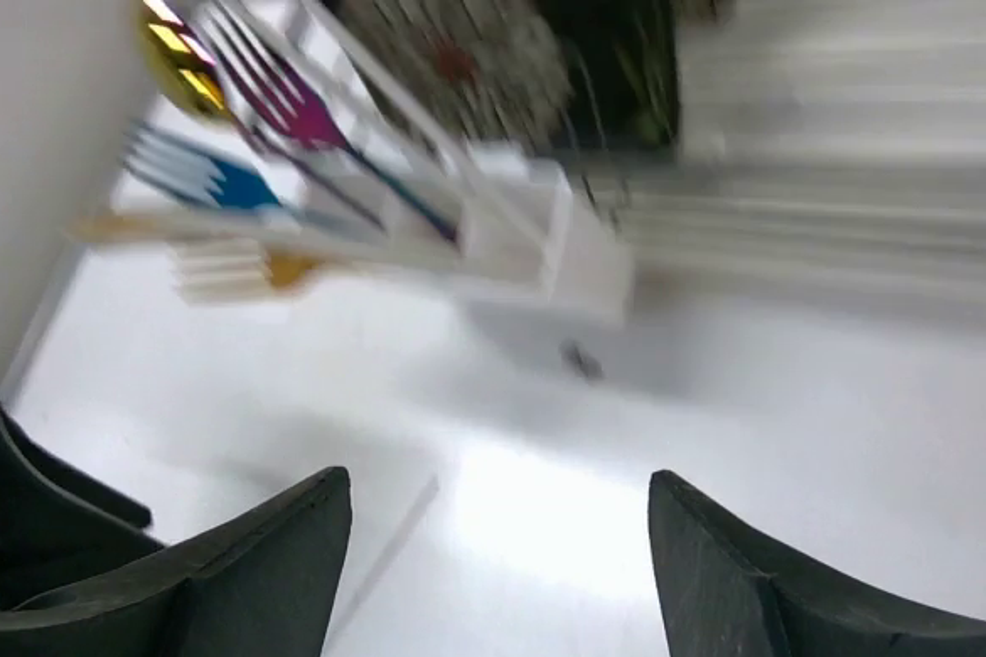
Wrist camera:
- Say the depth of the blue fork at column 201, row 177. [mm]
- That's 258 mm.
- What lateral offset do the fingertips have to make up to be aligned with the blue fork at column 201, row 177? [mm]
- Probably 122 mm left.
